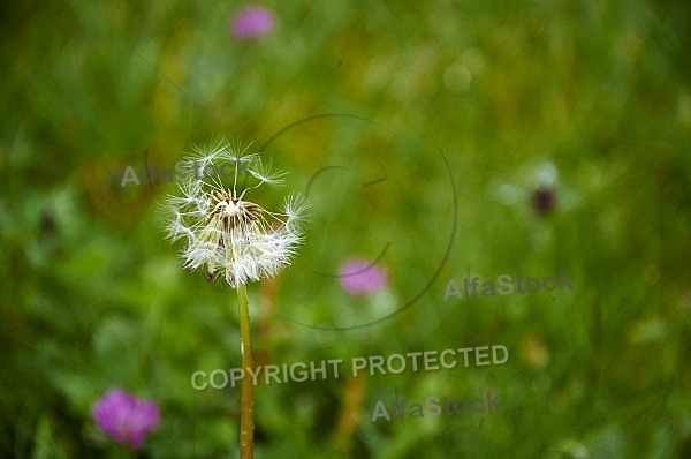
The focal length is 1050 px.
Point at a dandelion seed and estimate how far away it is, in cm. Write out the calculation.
Pixel: (234, 219)
Opposite edges: (190, 158), (273, 275)
Size in pixels = sqrt((273 - 190)**2 + (275 - 158)**2) = 143 px
Actual size ~ 4.1 cm
Distance from the camera = focal length * actual size / size in pixels = 1050 * 4.1 / 143 = 30.1 cm
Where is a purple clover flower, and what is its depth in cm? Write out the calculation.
Pixel: (126, 416)
Opposite edges: (93, 406), (154, 426)
Size in pixels = sqrt((154 - 93)**2 + (426 - 406)**2) = 64 px
Actual size ~ 2.5 cm
Distance from the camera = focal length * actual size / size in pixels = 1050 * 2.5 / 64 = 41.0 cm
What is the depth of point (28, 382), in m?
0.452
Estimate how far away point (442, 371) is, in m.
0.481
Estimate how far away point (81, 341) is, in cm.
47.7
